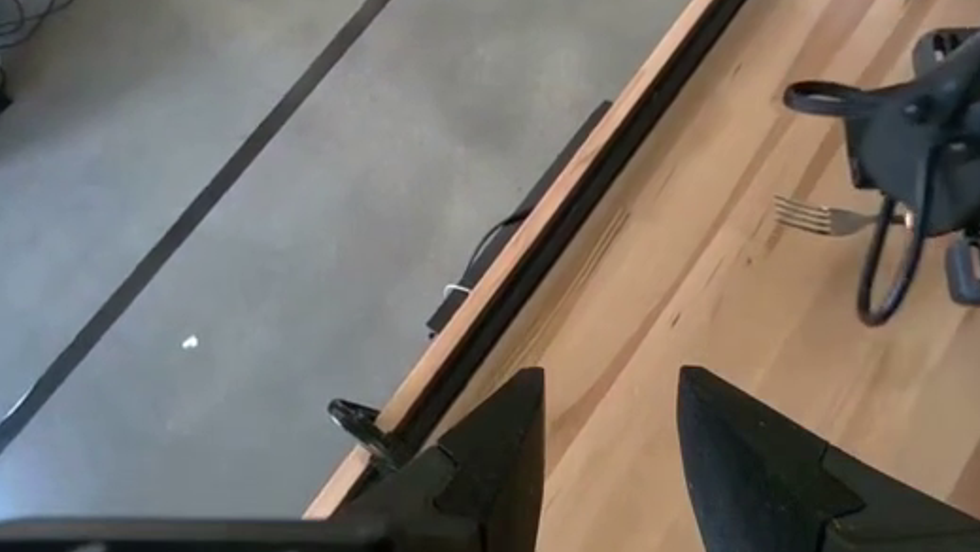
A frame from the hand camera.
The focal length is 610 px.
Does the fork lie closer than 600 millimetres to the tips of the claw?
Yes.
